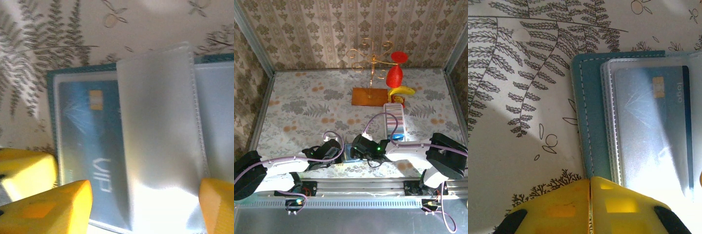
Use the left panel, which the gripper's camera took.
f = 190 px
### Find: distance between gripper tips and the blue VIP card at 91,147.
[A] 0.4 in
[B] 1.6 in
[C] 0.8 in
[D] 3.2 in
[B] 1.6 in

